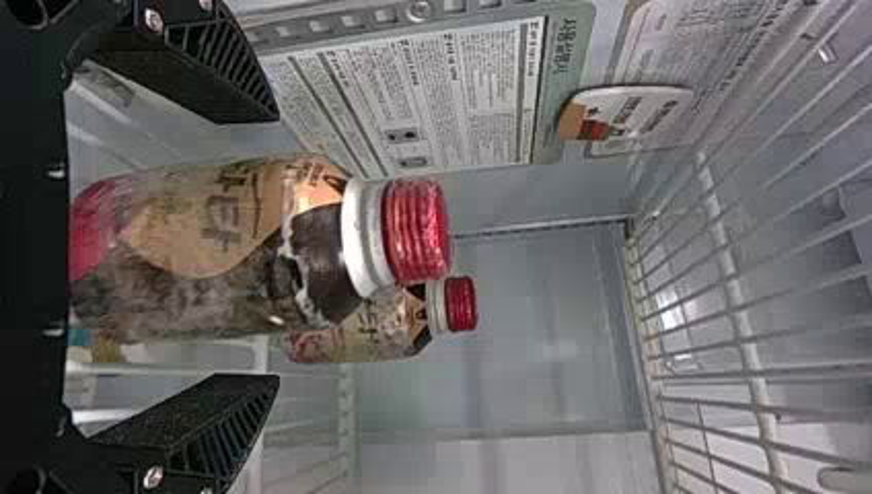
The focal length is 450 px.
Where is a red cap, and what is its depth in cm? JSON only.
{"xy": [412, 200], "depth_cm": 14.6}
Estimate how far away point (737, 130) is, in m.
0.23
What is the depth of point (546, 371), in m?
0.43
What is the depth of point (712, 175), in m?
0.27
